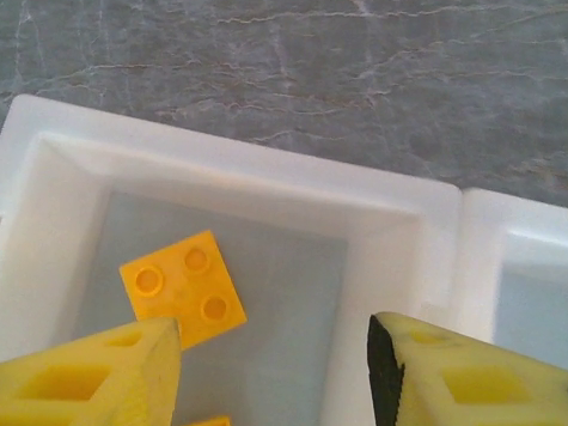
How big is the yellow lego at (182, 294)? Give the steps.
Physical size ≈ 3.2 cm
Edges: (135, 314), (229, 275)
Size in the image = √((229 − 135)² + (314 − 275)²) = 102 px
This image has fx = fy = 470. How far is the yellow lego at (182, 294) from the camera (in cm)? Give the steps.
Depth = focal length × physical size ÷ size in the image = 470 × 3.2 ÷ 102 = 14.7 cm
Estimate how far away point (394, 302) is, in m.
0.132
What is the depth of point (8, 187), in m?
0.116
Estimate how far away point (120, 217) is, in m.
0.188
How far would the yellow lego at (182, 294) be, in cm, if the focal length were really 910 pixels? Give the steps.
Depth = focal length × physical size ÷ size in the image = 910 × 3.2 ÷ 102 = 28.5 cm
